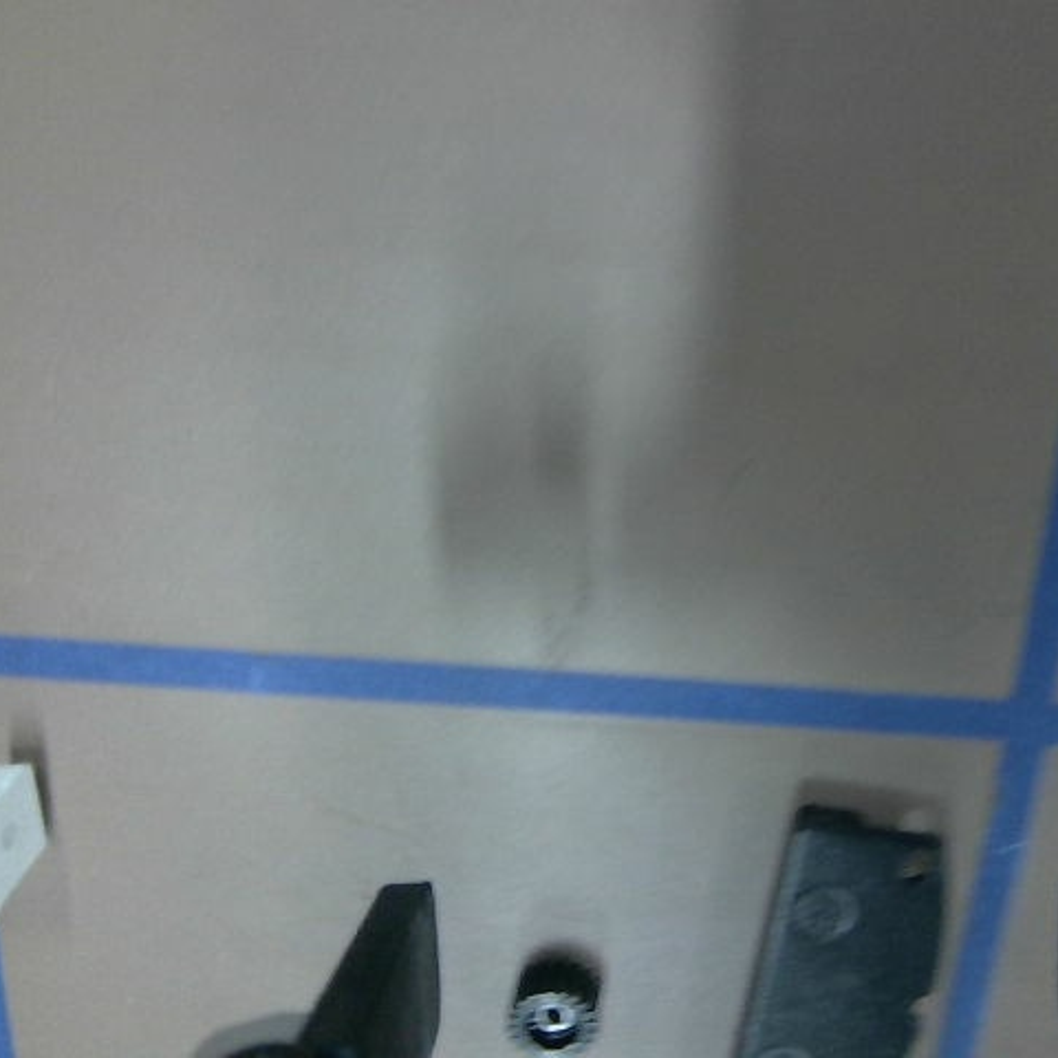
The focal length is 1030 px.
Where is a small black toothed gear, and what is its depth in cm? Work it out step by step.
Pixel: (556, 992)
Edges: (514, 1003), (596, 1003)
Size in pixels = 596 - 514 = 82 px
Actual size: about 2.1 cm
Distance from the camera = focal length * actual size / size in pixels = 1030 * 2.1 / 82 = 26.4 cm
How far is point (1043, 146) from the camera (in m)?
0.20
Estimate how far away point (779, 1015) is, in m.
0.25
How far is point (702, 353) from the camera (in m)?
0.21
